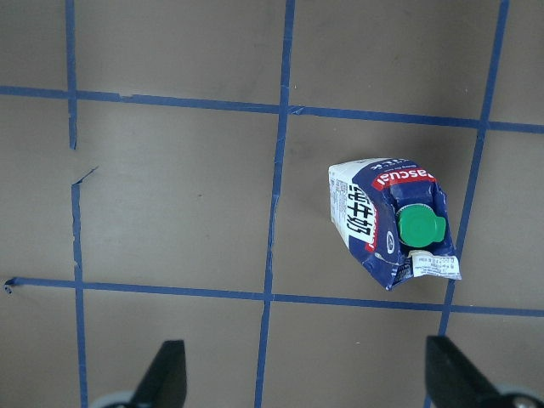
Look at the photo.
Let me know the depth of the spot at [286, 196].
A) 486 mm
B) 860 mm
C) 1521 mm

A) 486 mm

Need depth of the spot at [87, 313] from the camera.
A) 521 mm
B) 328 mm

A) 521 mm

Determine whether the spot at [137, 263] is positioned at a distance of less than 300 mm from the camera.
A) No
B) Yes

A) No

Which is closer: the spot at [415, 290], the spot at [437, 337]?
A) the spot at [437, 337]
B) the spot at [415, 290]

A) the spot at [437, 337]

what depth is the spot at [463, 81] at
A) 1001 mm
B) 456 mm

B) 456 mm

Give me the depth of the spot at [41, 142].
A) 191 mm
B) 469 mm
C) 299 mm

B) 469 mm

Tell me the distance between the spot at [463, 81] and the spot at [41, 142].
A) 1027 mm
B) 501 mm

B) 501 mm

